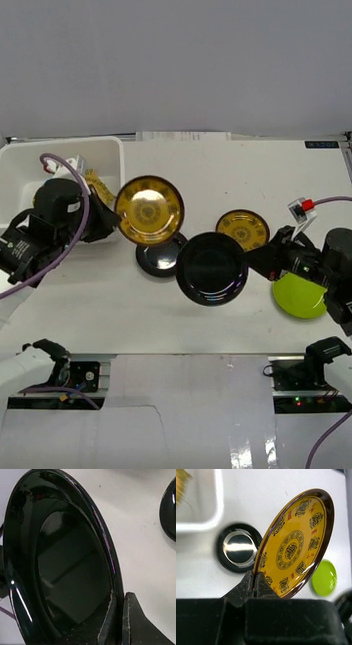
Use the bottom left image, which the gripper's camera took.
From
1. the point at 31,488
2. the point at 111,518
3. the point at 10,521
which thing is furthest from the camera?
the point at 111,518

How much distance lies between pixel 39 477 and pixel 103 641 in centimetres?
14.0

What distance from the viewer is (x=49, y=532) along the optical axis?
8.48 inches

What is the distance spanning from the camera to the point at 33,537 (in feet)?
0.748

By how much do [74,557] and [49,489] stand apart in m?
0.050

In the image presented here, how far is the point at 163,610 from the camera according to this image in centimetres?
38.4

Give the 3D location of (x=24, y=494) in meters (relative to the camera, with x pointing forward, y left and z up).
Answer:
(0.212, 0.045, 0.046)

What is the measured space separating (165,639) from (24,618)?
0.557 feet

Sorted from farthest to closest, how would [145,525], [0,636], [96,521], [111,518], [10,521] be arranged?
[0,636], [111,518], [145,525], [10,521], [96,521]

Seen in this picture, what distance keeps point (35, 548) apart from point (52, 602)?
0.045m

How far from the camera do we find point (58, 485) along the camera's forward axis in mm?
179

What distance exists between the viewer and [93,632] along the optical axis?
0.087 metres

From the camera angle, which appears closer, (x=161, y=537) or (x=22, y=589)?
(x=22, y=589)

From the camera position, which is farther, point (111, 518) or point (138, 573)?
point (111, 518)

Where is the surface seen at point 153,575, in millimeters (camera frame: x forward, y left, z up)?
(419, -102, -29)

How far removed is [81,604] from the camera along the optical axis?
0.664ft

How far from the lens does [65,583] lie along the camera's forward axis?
21.2 centimetres

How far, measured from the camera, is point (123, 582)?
45.7 cm

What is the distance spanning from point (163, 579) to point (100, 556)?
250 millimetres

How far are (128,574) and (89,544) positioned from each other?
281 millimetres

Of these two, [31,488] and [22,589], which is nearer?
[31,488]

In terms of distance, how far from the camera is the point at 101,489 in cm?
60.0

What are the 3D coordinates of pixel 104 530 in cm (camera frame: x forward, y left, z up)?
(14.5, -0.9, 1.4)
